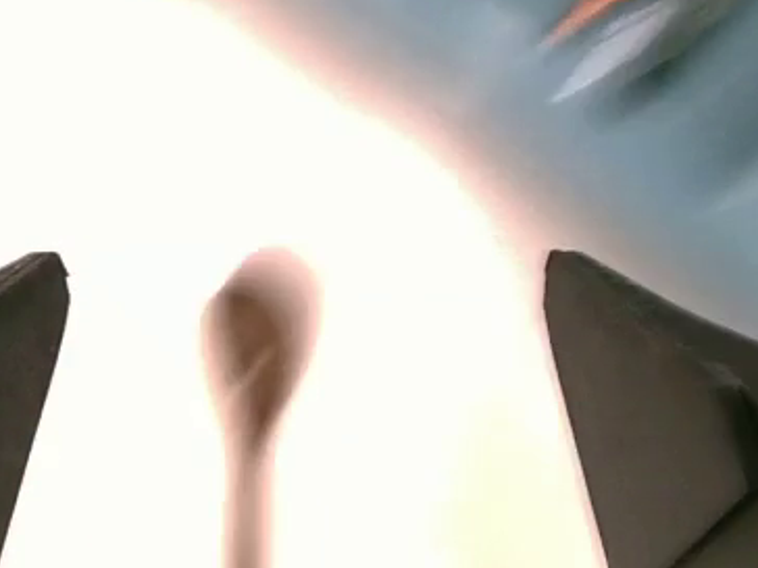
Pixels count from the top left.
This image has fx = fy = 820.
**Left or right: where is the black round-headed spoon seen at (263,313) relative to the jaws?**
Left.

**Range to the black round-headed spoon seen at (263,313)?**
11.2 inches.

